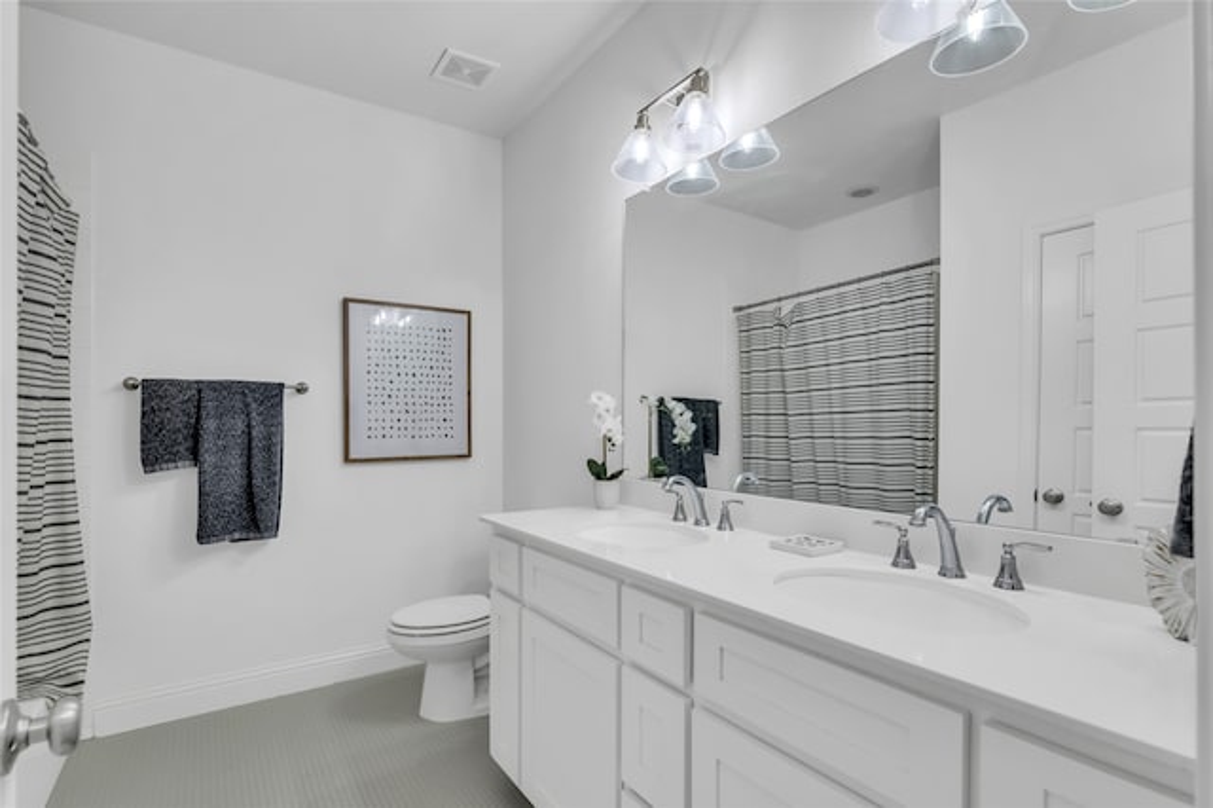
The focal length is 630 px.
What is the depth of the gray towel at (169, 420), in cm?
241.8
